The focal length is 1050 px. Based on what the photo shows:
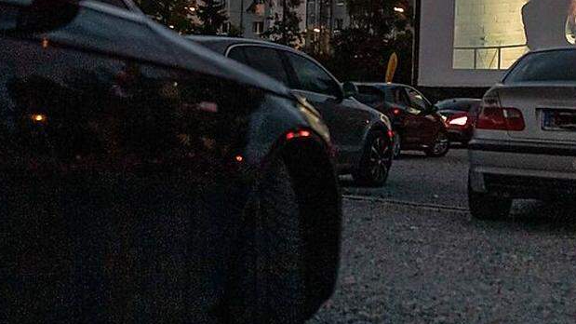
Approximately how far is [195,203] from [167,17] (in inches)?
2472

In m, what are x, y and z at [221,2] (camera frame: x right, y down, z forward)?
(-4.66, -11.10, 72.93)

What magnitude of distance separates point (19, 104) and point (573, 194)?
565cm

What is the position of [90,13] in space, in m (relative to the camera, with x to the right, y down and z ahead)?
(-0.42, -0.32, 2.24)

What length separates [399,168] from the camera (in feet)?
49.9

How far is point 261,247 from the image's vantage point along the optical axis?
2768 mm

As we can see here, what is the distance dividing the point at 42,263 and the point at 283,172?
99cm

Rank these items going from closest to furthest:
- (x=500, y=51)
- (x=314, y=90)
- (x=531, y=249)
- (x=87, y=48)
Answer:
(x=87, y=48) < (x=531, y=249) < (x=314, y=90) < (x=500, y=51)

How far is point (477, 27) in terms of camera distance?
3026 centimetres

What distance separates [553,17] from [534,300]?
24.5 m

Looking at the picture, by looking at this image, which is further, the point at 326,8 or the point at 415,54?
the point at 326,8

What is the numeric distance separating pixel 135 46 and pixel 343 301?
8.39ft

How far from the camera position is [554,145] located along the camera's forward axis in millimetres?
7032

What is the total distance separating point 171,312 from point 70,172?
1.81 feet

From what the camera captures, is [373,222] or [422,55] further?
[422,55]

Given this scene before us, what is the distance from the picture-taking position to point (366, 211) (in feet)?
28.3

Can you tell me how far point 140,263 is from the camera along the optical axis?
7.71 feet

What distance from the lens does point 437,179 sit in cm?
1300

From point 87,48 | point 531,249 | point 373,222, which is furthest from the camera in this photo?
point 373,222

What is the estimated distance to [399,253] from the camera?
6287mm

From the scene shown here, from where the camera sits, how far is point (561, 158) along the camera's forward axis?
701 centimetres

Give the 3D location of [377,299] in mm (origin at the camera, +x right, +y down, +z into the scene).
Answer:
(403, 617, 4766)

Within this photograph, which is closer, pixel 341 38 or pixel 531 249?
pixel 531 249
